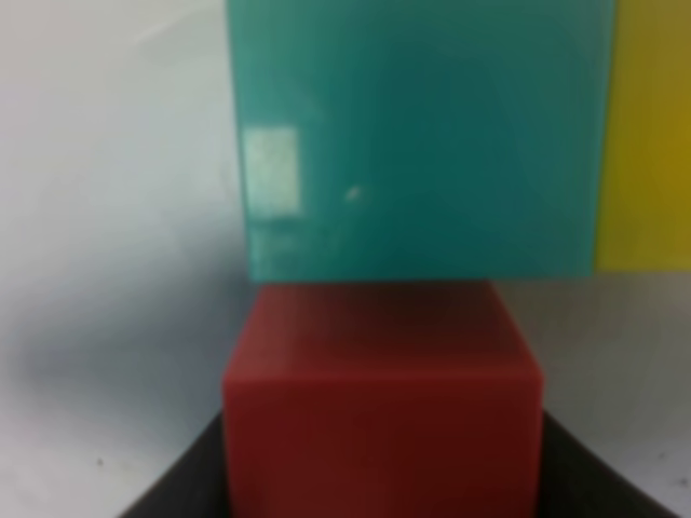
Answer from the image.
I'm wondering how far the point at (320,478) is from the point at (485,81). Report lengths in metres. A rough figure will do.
0.06

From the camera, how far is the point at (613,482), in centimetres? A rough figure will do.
10

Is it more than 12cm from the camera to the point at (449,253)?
No.

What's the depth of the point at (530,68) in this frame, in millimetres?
83

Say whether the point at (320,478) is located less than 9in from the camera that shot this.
Yes.

